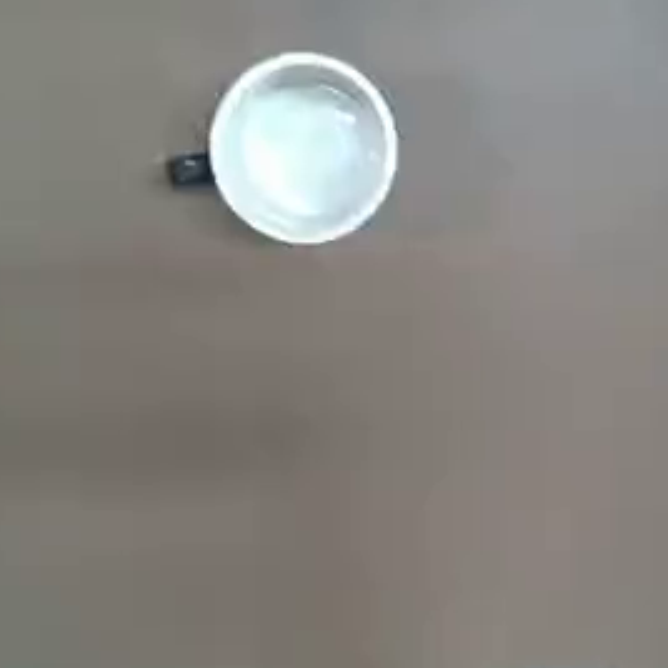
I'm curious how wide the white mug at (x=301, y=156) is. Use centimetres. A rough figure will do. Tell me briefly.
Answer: From the image, the width of the white mug at (x=301, y=156) is estimated at 10 centimetres.
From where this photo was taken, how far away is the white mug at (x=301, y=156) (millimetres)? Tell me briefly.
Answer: The white mug at (x=301, y=156) sits 568 millimetres from the camera.
